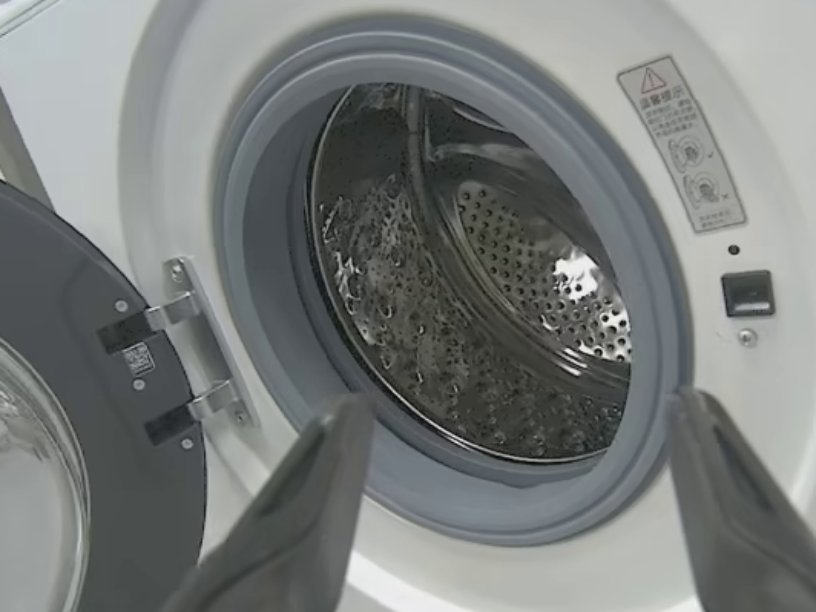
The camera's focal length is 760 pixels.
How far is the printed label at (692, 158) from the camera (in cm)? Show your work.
Actual size ≈ 7.9 cm
Edges: (644, 65), (727, 226)
Size in pixels = √((727 - 644)² + (226 - 65)²) = 181 px
Distance = focal length × actual size / size in pixels = 760 × 7.9 / 181 = 33.2 cm
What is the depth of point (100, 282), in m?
0.49
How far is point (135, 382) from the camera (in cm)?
50.7
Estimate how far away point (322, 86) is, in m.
0.41
